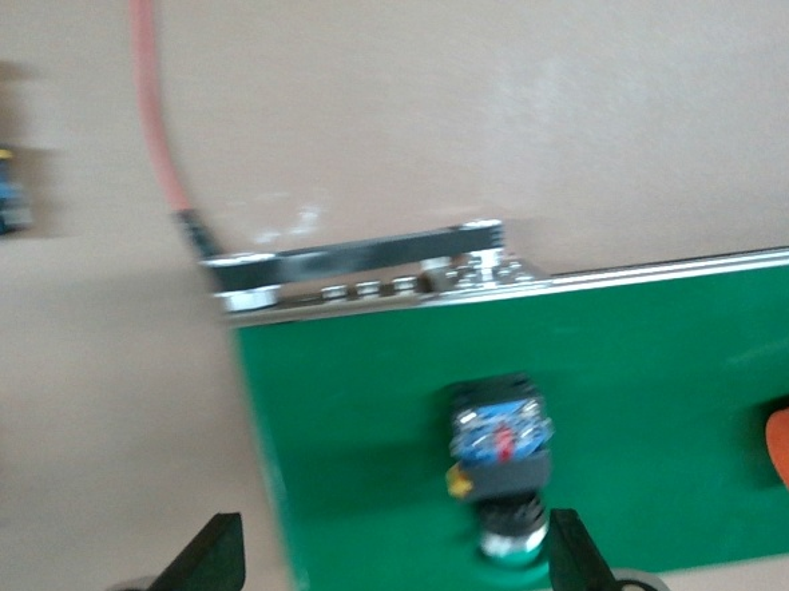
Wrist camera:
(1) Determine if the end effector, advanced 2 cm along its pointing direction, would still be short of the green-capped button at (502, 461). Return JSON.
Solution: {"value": true}
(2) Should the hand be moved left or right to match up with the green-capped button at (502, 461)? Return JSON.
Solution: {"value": "right"}
